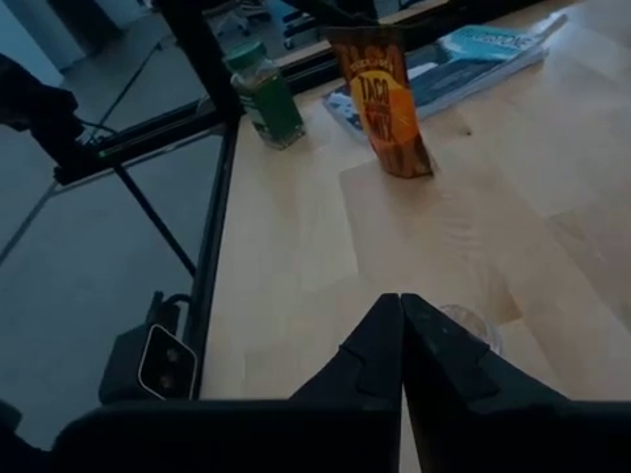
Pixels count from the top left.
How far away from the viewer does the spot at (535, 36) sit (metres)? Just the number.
0.426
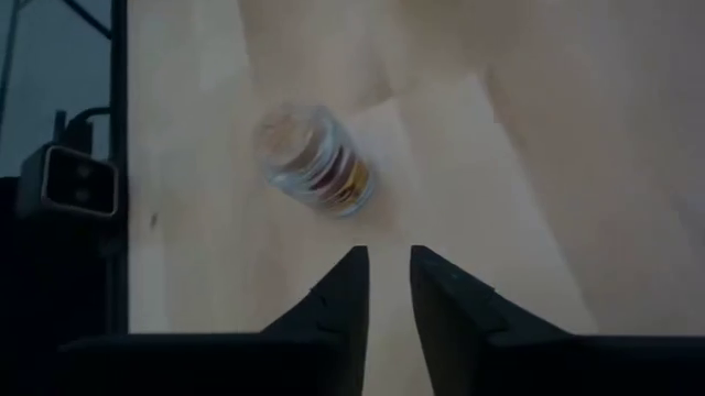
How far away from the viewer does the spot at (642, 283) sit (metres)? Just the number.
0.137
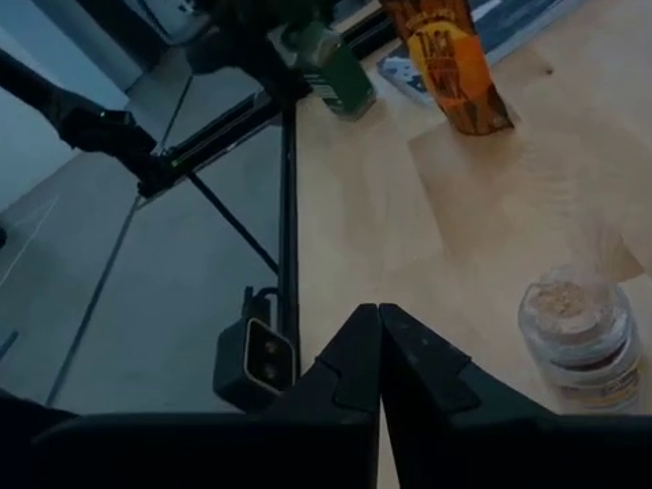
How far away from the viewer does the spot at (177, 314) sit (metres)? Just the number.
2.022
